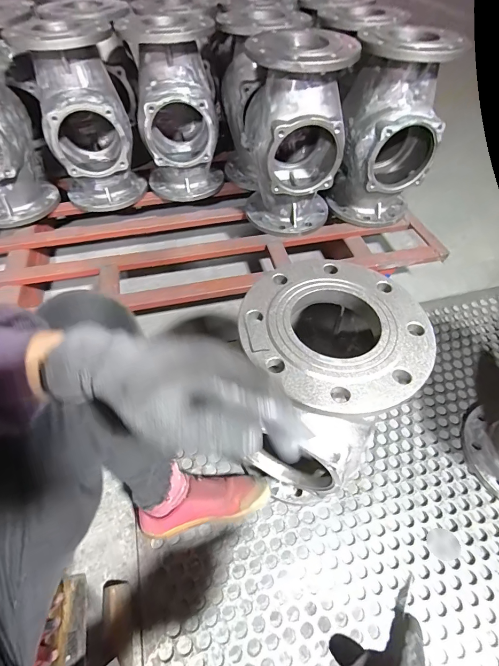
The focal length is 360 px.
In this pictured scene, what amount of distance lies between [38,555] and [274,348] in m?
0.295

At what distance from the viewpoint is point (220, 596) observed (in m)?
0.548

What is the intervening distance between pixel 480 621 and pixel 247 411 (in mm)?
589

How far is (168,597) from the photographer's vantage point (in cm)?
54.2

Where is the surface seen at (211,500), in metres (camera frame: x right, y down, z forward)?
(-0.058, 0.259, 0.553)

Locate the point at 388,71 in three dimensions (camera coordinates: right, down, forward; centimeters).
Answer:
(27.4, -51.7, 70.5)

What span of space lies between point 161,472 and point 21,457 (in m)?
0.220

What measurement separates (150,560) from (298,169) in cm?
86.9

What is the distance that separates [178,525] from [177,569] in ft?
0.238

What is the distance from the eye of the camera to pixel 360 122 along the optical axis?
0.783 m

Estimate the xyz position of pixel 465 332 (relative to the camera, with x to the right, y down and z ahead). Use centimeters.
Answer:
(52.2, -0.1, 86.3)

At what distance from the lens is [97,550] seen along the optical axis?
582 millimetres

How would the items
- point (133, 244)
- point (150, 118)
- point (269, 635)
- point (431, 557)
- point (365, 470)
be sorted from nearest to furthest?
1. point (269, 635)
2. point (431, 557)
3. point (365, 470)
4. point (150, 118)
5. point (133, 244)

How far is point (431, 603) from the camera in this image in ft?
1.771

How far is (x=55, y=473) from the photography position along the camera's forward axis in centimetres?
32.9

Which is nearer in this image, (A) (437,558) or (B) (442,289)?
(A) (437,558)

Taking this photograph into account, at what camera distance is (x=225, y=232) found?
3.724ft

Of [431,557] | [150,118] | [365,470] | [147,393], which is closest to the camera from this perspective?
[147,393]

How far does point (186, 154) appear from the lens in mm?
1011

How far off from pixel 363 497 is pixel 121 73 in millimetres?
1192

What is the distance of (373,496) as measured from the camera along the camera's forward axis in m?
0.632

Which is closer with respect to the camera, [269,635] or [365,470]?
[269,635]

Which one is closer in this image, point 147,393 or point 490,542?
point 147,393
